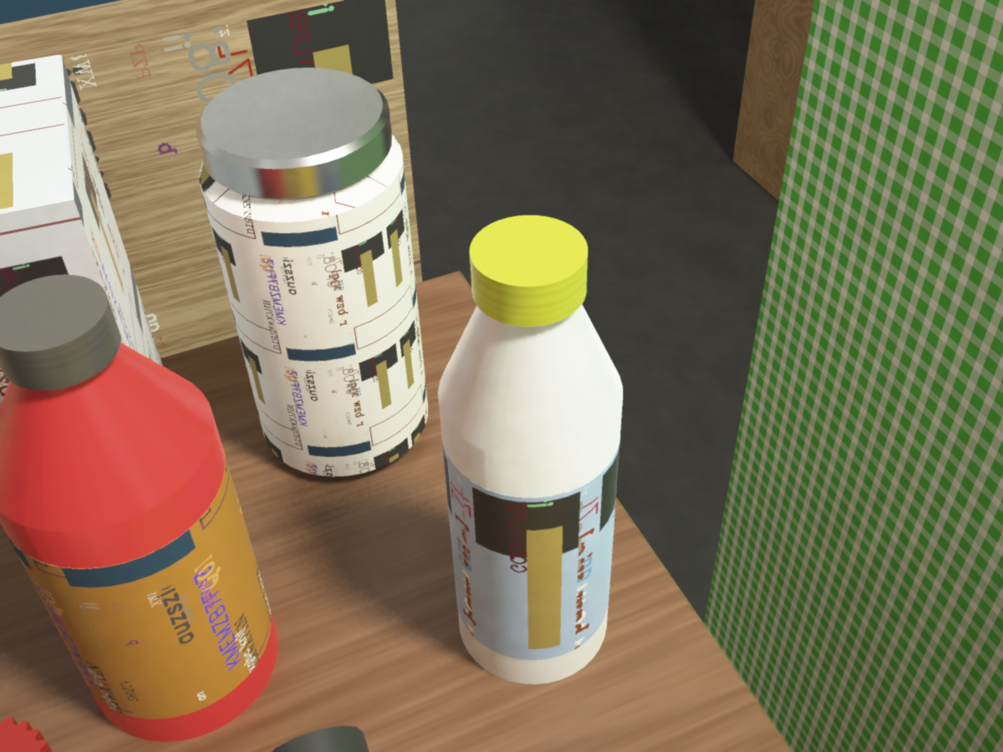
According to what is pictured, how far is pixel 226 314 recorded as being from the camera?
2.018ft

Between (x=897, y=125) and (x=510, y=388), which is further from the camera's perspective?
(x=897, y=125)

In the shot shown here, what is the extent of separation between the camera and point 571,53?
2.189 m

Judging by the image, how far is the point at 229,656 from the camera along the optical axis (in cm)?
34.4

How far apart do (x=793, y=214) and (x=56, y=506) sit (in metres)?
0.448

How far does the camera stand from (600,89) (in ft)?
6.817

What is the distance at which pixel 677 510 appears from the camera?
1.324 meters

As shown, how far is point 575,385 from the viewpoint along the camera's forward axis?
288mm

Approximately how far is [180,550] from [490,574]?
0.301 ft

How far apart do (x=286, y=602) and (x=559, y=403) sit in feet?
0.533

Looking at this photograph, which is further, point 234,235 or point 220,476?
point 234,235

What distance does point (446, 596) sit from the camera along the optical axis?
1.302 feet

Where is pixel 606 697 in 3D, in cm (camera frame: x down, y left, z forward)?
(10.8, -3.5, 36.5)

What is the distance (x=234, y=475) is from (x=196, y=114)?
0.196 m

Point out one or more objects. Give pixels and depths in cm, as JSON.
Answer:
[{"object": "jar", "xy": [318, 265], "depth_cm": 36.2}]

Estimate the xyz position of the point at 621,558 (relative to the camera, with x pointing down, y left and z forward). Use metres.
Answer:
(0.068, -0.045, 0.407)

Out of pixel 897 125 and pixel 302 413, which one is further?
pixel 897 125

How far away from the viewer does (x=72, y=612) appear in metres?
0.310
